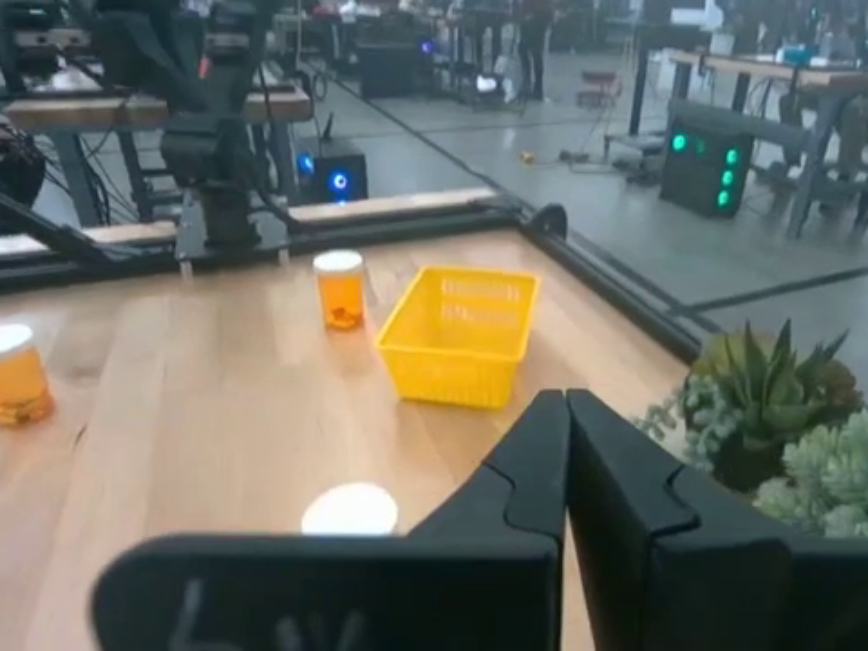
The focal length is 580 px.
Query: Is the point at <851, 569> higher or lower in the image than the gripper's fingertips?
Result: Lower.
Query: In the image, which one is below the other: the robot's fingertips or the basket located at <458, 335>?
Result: The robot's fingertips.
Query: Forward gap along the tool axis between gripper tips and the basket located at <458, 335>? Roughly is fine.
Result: About 0.42m.
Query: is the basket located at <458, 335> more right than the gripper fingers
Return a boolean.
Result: false
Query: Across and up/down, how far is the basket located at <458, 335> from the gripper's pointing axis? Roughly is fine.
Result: Left: 0.05m, then down: 0.15m.
